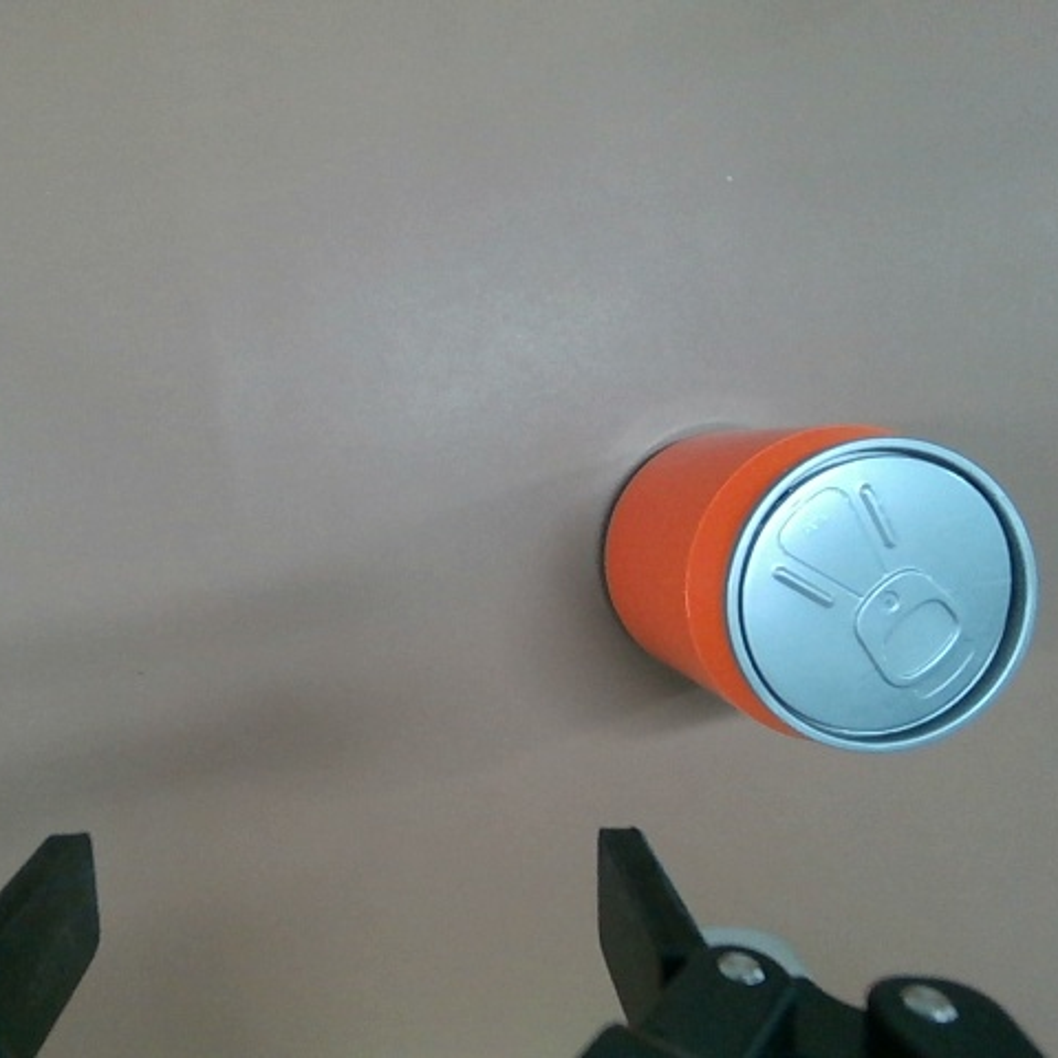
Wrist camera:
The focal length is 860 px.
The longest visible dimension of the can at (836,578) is 25.4 cm.
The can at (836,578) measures 16.5 cm across.
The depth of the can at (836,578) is 44.2 cm.
